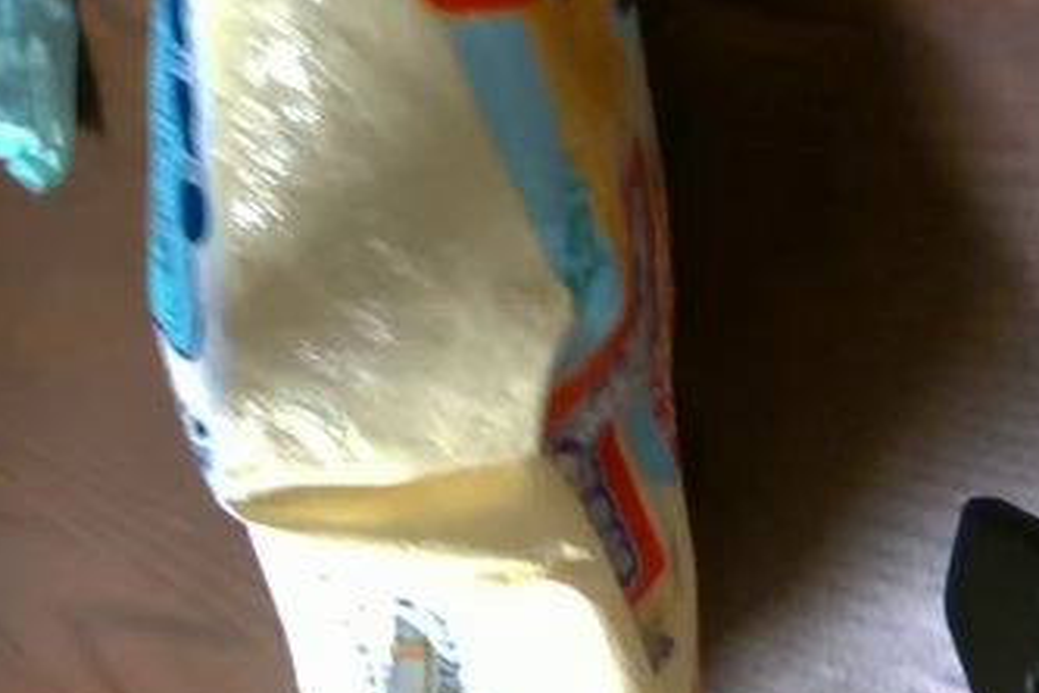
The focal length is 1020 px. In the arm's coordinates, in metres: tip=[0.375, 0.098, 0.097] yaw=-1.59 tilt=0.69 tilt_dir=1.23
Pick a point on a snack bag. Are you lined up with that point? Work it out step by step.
Snack bag: at (413, 282)
Spot straight below the gripper: (801, 337)
Error right in the picture ≈ -0.022 m
Error up in the picture ≈ 0.023 m
Picture right, in the arm's axes = (cos(yaw), sin(yaw)) = (cos(-1.59), sin(-1.59)) = (-0.019, -1.000)
Picture up, in the arm's axes = (-sin(yaw), cos(yaw)) = (1.000, -0.019)
Move = error right * picture right + error up * picture up = -0.022 * (-0.019, -1.000) + 0.023 * (1.000, -0.019) = (0.023, 0.022) m
Goal = tip + move = (0.375, 0.098) + (0.023, 0.022) = (0.398, 0.120) m
Length of the move = sqrt(0.023^2 + 0.022^2) = 0.032 m
Lined up (within 0.02 m)? 0.032 >= 0.02, so no
